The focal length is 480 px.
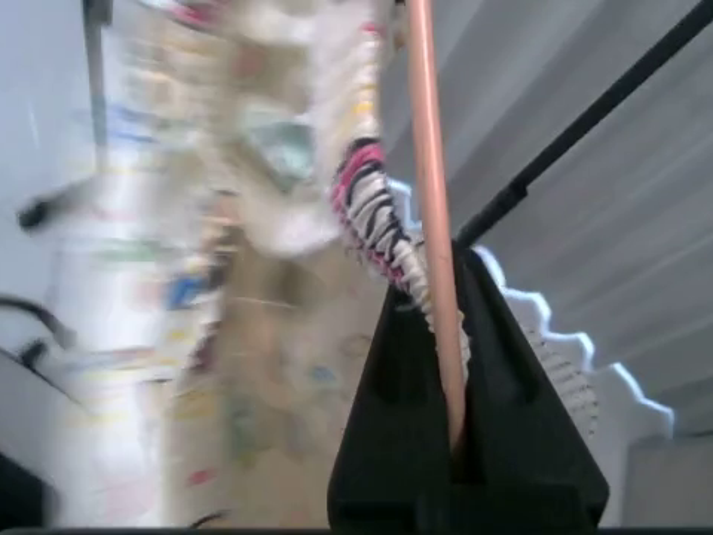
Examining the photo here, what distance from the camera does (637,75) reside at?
47.8 cm

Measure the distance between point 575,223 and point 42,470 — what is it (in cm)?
125.7

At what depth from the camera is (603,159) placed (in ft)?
3.639

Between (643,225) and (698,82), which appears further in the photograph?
(643,225)

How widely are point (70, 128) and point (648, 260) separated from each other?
152.5 cm

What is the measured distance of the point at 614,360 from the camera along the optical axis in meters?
1.542

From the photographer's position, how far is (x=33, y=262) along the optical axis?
1050 millimetres

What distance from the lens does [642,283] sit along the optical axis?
1.287 metres

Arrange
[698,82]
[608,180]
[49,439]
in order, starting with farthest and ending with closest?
[608,180] > [698,82] > [49,439]

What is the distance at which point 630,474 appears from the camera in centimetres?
138.9

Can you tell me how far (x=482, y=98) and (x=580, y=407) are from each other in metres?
0.752

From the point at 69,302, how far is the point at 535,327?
1294 mm

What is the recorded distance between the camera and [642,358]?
1.472 metres

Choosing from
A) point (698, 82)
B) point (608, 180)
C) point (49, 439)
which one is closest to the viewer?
point (49, 439)

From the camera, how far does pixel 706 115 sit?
93.6cm

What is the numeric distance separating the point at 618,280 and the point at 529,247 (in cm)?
26.9

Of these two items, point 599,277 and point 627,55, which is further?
point 599,277

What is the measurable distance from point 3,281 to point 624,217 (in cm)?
142.7

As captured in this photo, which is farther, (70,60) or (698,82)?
(70,60)

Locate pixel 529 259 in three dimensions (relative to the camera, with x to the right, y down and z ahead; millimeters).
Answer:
(541, -28, 1446)

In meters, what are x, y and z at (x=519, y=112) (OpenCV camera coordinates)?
(0.400, -0.380, 1.133)

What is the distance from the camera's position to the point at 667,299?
4.201ft

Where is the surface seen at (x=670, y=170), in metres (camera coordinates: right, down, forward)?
(0.736, -0.228, 1.051)
